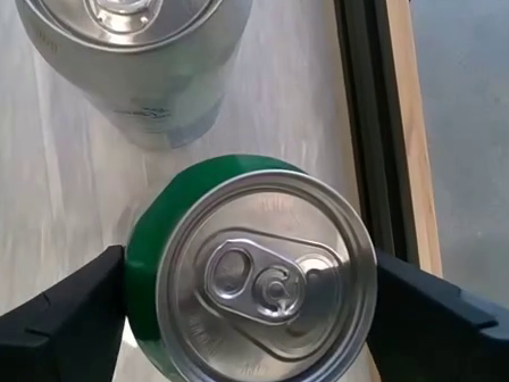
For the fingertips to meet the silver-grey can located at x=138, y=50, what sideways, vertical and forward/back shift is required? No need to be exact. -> 3 centimeters left, 6 centimeters up, 1 centimeter forward
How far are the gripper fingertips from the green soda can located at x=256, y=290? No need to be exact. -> about 3 centimeters
